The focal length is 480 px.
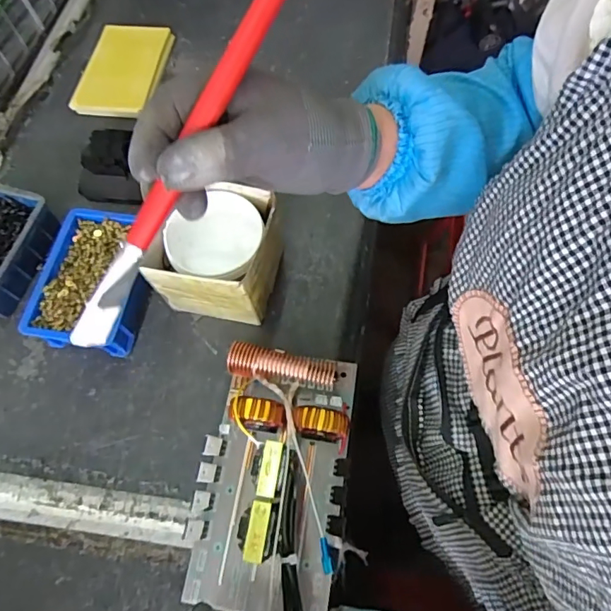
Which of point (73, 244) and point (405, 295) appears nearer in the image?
point (73, 244)

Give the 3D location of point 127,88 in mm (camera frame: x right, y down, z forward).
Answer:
(-266, -325, 693)

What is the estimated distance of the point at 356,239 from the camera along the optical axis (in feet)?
1.805

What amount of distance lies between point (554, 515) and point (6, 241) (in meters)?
0.583

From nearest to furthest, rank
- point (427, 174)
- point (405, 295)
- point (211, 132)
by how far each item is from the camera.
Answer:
point (211, 132) < point (427, 174) < point (405, 295)

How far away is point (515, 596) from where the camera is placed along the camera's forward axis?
1.119ft

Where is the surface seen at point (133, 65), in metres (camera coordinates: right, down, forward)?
(-0.263, -0.370, 0.709)

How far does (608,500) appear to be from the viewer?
0.591 ft

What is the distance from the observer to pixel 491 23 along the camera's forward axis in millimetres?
1076

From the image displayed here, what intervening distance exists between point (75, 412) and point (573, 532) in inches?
18.12

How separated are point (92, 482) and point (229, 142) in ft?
1.269

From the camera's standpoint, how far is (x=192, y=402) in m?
0.499

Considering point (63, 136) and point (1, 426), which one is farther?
point (63, 136)

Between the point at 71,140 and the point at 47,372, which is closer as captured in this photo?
the point at 47,372

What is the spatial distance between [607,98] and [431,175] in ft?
0.375

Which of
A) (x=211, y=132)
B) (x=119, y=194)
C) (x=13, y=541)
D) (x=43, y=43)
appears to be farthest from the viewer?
(x=43, y=43)

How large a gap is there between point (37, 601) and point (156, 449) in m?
0.152

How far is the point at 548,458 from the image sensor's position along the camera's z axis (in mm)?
210

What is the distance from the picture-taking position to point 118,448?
0.488 m

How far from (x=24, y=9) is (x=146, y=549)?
78.1cm

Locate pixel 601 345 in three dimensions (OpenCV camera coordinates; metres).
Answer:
(0.112, 0.015, 0.183)

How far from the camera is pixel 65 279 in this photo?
1.687 ft

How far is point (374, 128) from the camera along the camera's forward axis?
28.4 centimetres
